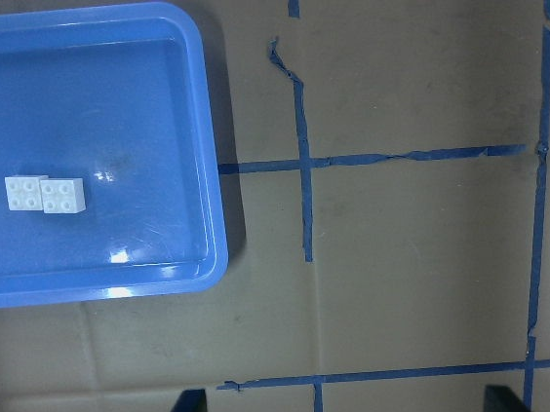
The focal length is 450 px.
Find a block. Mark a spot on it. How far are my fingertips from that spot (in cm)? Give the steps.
Where the fingertips would meet: pixel (343, 399), depth ≈ 16.0 cm
Block: pixel (63, 194), depth ≈ 43.0 cm
Ahead = object depth - fingertip depth = 43.0 - 16.0 = 27.0 cm
Right of the fingertips ≈ -24.9 cm
Down from the fingertips ≈ -9.5 cm
Total distance = √(ahead² + right² + down²) = √(27.0² + (-24.9)² + (-9.5)²) = 37.9 cm
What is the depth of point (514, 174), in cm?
45.6
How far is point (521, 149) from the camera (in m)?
0.450
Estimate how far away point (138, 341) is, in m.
0.490
